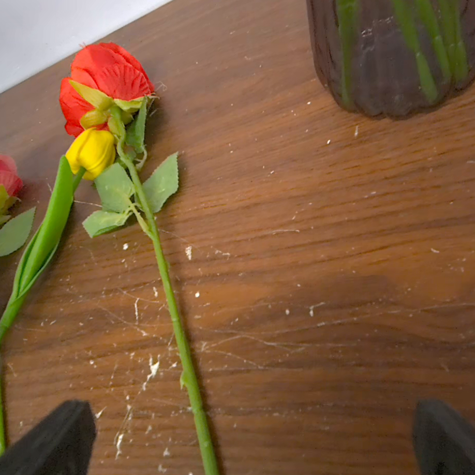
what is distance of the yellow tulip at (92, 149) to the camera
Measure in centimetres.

Relative to the camera, the yellow tulip at (92, 149) sits at a depth of 30.1 cm.

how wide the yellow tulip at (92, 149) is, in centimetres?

The breadth of the yellow tulip at (92, 149) is about 4.5 cm.

